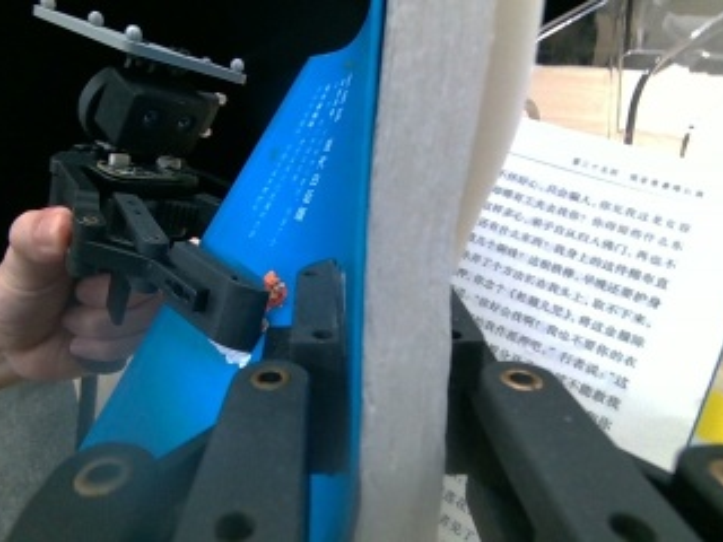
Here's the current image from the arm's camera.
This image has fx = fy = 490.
Prompt: Is the point at column 23, row 430 nearer to the camera than the point at column 84, row 292, or the other way round?
Response: point at column 84, row 292

Prompt: Depth reading at the point at column 64, row 348? Measure in centimeters.
Response: 24.2

Prompt: Is the point at column 204, row 267 nearer than 10 cm to the camera or not?
Response: No.

Prompt: Say which is more distant from the camera: the point at column 145, row 89 or the point at column 559, row 459.
Response: point at column 145, row 89

Prompt: How far is the point at column 236, row 215 from where the picture was taken? Measure in centimeters.
Response: 19.6

